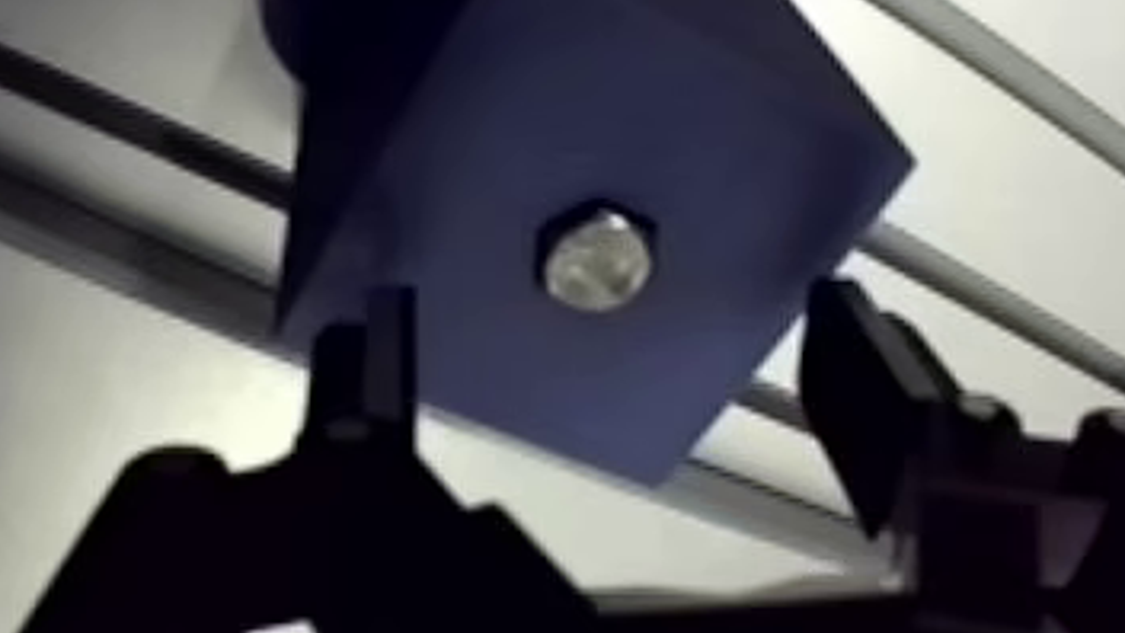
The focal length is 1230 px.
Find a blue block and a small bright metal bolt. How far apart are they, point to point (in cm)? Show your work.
Blue block: at (551, 71), depth ≈ 17.1 cm
Small bright metal bolt: at (596, 244), depth ≈ 18.1 cm
Gap in the image plane ≈ 2.6 cm
Depth gap = 18.1 - 17.1 = 1.0 cm
Straight-line distance = sqrt(gap in the image plane^2 + depth gap^2) = sqrt(2.6^2 + 1.0^2) = 2.8 cm
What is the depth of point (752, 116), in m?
0.175
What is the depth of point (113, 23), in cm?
24.1
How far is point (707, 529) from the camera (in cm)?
30.0
